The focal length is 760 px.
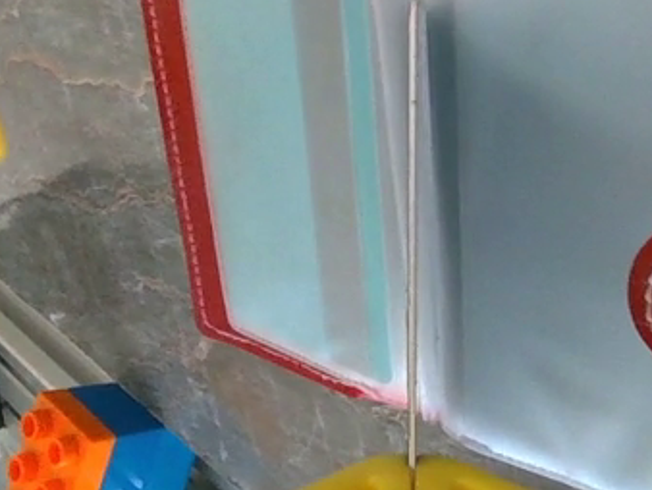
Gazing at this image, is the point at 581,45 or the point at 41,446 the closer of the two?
the point at 581,45

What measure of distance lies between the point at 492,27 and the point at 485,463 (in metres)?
0.09

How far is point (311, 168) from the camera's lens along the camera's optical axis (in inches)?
6.01

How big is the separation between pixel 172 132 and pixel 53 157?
91mm

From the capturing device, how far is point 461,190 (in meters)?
0.13

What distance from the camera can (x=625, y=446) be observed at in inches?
4.60

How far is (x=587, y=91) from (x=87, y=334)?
0.752 feet

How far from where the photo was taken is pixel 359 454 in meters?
0.19

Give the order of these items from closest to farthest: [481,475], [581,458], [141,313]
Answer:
1. [481,475]
2. [581,458]
3. [141,313]

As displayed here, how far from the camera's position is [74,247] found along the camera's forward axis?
271mm

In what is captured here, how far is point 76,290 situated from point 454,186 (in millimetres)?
192

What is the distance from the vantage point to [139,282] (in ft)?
0.80

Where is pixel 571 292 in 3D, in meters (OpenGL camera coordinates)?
(0.038, -0.007, -0.115)

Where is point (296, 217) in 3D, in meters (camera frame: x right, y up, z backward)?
(-0.006, 0.006, -0.162)

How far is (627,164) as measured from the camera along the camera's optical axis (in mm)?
102

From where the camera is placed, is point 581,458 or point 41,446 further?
point 41,446

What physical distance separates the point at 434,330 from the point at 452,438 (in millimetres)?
34

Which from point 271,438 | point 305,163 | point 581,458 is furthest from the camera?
point 271,438

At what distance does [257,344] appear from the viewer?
19.1 cm

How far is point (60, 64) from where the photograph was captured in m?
0.23

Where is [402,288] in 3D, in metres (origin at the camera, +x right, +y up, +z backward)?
(0.015, -0.008, -0.145)

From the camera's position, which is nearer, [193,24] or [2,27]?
[193,24]

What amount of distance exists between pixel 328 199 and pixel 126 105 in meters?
0.09
